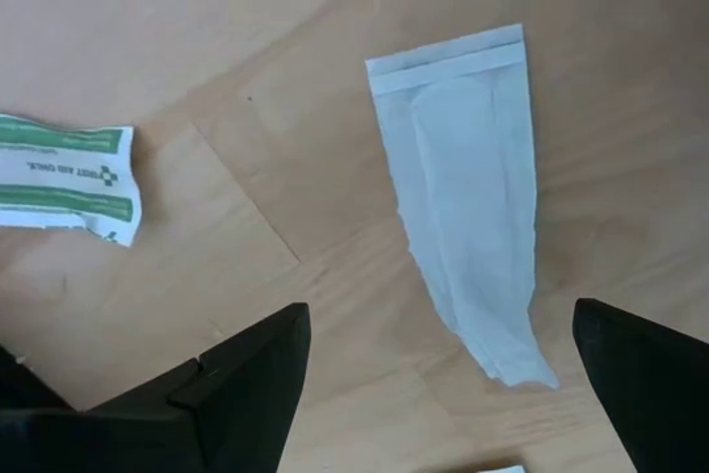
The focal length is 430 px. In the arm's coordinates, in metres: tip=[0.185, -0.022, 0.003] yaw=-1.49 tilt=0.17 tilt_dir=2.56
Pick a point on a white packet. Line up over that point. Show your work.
White packet: at (57, 183)
Spot straight below the gripper: (440, 291)
Offset right in the picture ≈ -0.106 m
Offset up in the picture ≈ 0.029 m
Picture right, in the arm's axes = (cos(yaw), sin(yaw)) = (cos(-1.49), sin(-1.49)) = (0.081, -0.997)
Picture up, in the arm's axes = (-sin(yaw), cos(yaw)) = (0.997, 0.081)
Move = offset right × picture right + offset up × picture up = -0.106 × (0.081, -0.997) + 0.029 × (0.997, 0.081) = (0.020, 0.108) m
Target = tip + move = (0.185, -0.022) + (0.020, 0.108) = (0.205, 0.086) m
Length of the move = √(0.020² + 0.108²) = 0.110 m
Lined up to begin with (within 0.02 m)? 0.110 ≥ 0.02, so no
